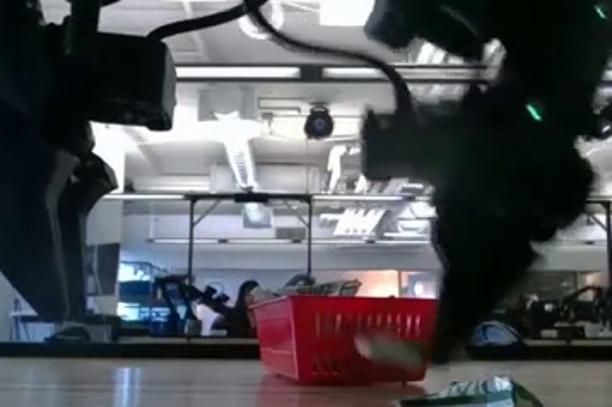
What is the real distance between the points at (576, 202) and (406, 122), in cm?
9.9
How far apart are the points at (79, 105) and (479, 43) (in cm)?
20.6
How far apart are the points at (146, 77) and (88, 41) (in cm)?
3.1
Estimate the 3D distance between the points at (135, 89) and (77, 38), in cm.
3.6
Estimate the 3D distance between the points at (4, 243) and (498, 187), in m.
0.208
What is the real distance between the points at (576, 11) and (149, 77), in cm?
21.3
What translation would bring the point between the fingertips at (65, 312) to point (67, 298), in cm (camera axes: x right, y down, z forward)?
-0.5, -0.6, 1.6
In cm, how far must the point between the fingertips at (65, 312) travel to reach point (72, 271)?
2.7
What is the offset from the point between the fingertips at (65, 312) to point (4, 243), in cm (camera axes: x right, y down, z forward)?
-1.5, -3.2, -2.9
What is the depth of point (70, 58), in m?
0.254
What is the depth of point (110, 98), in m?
0.270
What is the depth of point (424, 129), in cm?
27.7
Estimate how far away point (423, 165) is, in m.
0.307
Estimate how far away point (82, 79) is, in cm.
25.7
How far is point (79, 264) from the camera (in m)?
0.292
